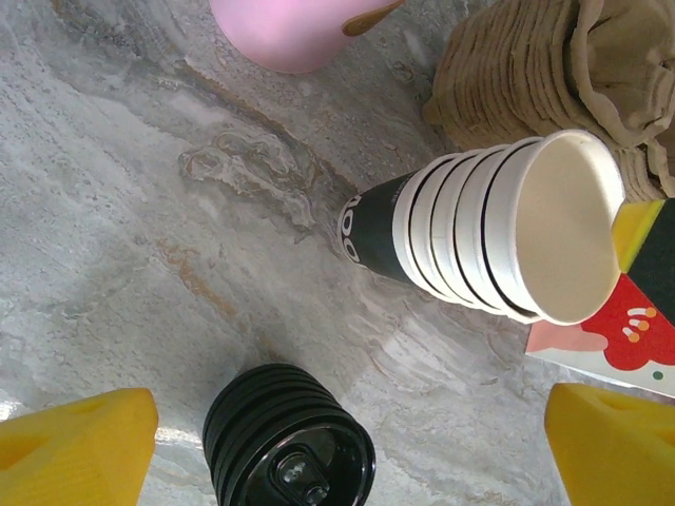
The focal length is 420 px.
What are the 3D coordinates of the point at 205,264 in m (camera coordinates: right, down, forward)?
(-0.094, 0.007, 0.283)

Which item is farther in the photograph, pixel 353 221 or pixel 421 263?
pixel 353 221

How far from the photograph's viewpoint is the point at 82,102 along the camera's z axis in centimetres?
24.6

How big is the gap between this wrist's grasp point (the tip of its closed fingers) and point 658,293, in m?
0.151

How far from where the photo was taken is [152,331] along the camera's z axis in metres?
0.269

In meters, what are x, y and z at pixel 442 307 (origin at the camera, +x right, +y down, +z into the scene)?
(0.092, 0.049, 0.381)

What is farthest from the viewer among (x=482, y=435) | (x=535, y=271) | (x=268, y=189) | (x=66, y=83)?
(x=482, y=435)

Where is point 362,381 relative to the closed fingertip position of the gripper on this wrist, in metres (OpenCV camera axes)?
(0.015, 0.071, 0.252)

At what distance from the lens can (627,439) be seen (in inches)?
2.66

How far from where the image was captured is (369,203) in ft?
0.881

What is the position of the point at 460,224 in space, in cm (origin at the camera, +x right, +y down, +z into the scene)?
(5.3, -1.3, 18.5)

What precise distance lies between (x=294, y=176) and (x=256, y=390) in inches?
6.04

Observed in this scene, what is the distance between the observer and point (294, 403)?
23.7 cm

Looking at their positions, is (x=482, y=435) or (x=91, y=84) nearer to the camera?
(x=91, y=84)

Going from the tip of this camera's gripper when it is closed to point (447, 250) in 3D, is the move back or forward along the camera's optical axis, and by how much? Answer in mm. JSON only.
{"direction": "forward", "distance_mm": 100}

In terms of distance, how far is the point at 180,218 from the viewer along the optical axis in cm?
27.4

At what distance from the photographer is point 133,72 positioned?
25.8 centimetres

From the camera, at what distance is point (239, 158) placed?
29.0 centimetres

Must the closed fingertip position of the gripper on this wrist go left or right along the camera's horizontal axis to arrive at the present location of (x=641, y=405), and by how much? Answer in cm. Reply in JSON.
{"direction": "right", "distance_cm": 5.5}

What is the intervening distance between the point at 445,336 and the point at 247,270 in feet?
0.647

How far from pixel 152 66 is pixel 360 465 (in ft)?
0.920

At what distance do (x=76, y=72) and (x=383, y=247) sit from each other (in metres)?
0.211

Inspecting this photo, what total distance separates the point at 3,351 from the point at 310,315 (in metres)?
0.190

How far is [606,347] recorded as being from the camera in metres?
0.369

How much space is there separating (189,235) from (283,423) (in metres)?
0.137

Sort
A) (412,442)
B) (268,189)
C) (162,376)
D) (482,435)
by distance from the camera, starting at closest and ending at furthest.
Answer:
1. (162,376)
2. (268,189)
3. (412,442)
4. (482,435)
